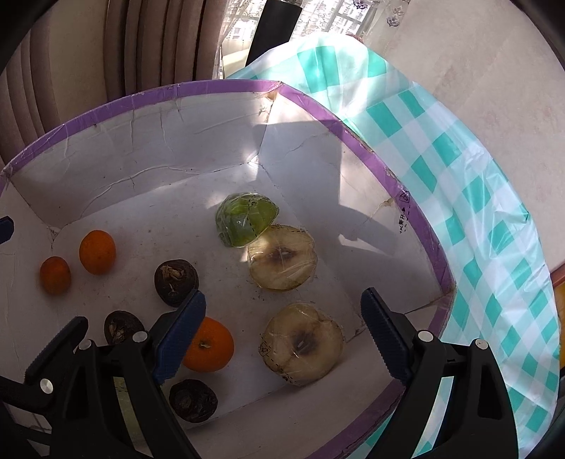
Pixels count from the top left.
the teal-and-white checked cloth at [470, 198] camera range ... 0.313 m
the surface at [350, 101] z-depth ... 0.255 m
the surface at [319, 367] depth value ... 0.140 m
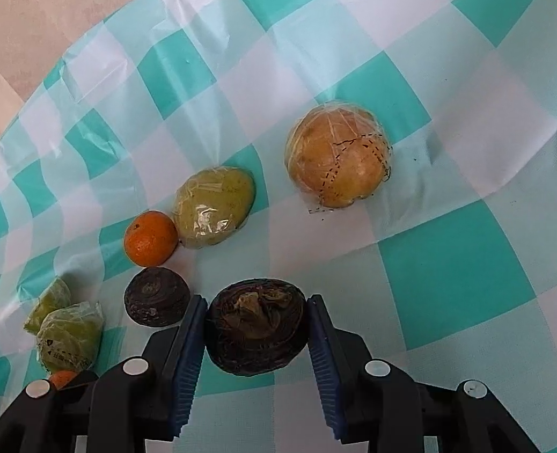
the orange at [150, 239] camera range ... 0.214 m
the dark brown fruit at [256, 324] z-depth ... 0.106 m
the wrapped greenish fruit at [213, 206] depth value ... 0.205 m
